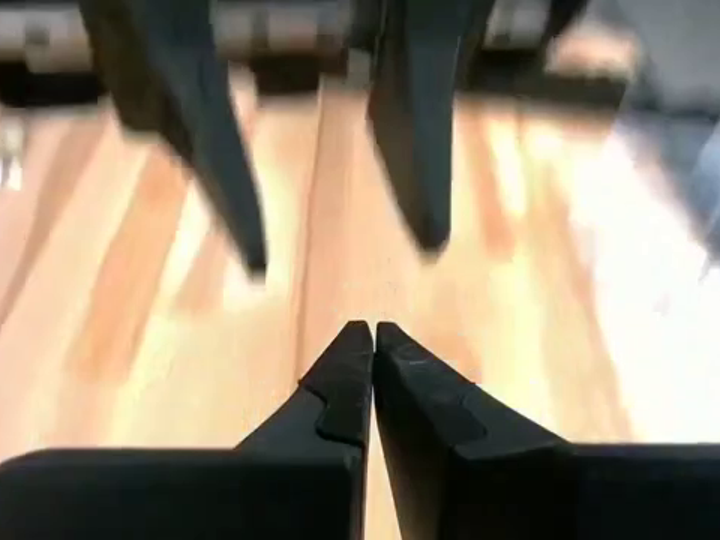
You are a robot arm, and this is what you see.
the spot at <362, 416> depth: 66 millimeters
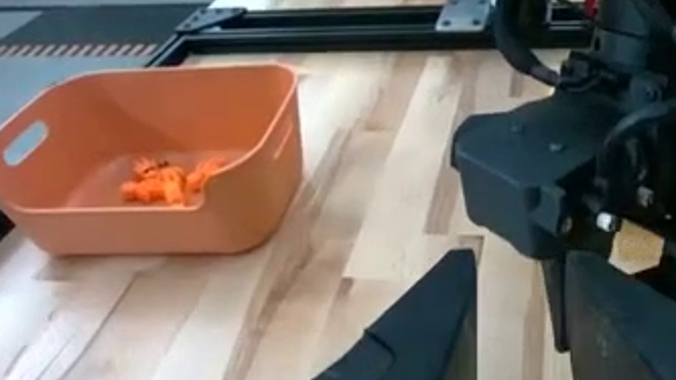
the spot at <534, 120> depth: 228 millimeters
